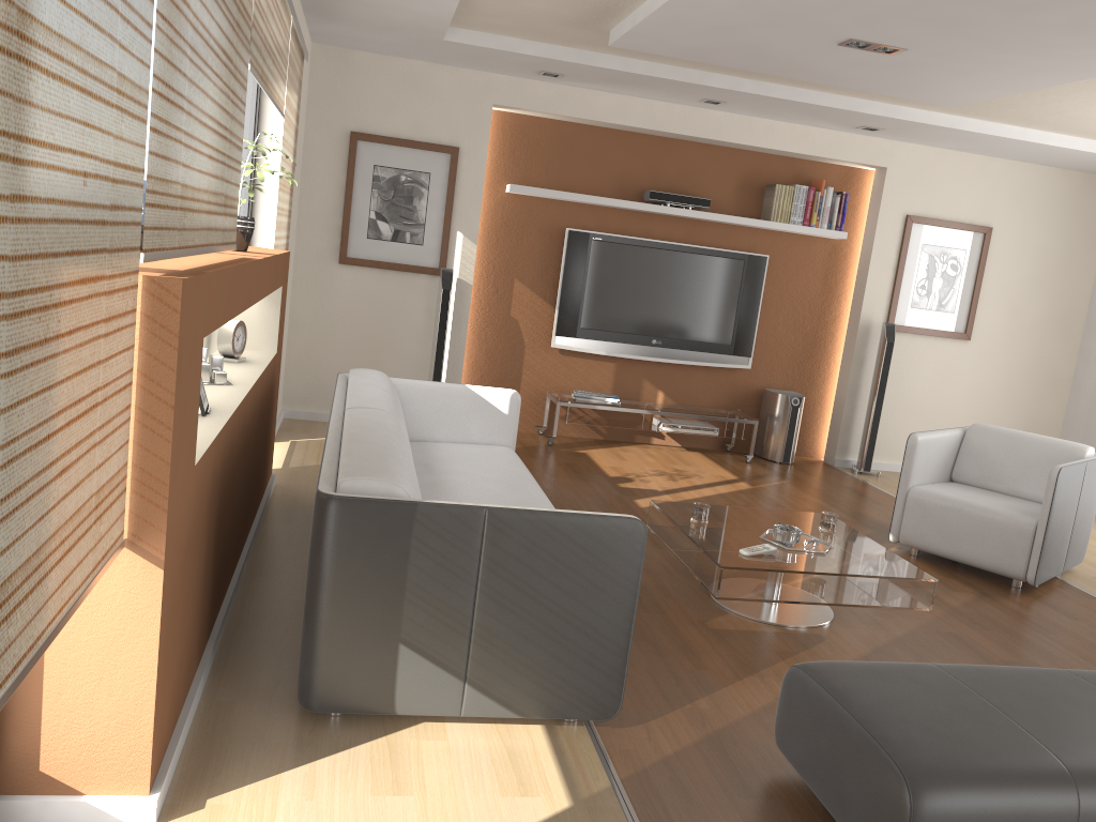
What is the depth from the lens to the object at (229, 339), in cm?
402.5
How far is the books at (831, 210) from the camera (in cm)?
727.2
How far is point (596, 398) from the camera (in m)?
7.019
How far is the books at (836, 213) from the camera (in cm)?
727.6
